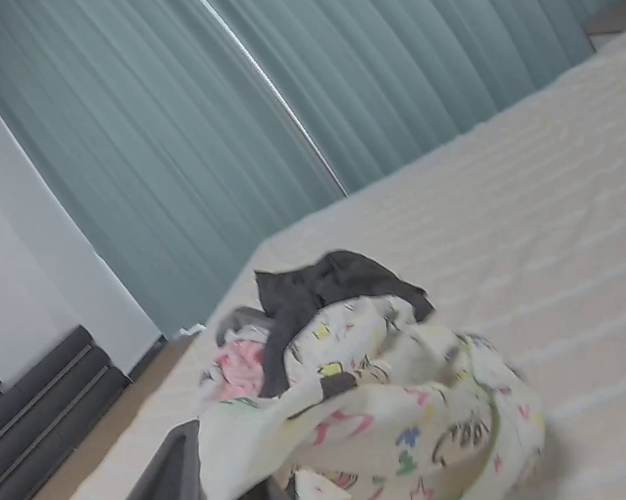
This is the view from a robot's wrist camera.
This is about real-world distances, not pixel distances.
I'd like to know the distance between the spot at (x=254, y=381) and the spot at (x=76, y=159). About 2.07 metres.
I'm checking: the spot at (x=312, y=126) further than 0.72 metres from the camera? (Y/N) Y
Could you tell me how far apart the spot at (x=115, y=317) and the spot at (x=404, y=129) really are? Just about 2.09 metres.
Any idea how far the spot at (x=170, y=94) is from the spot at (x=312, y=126)? That's roughly 0.73 metres.
The spot at (x=195, y=152) is how far from the camera? Approximately 1.68 metres.
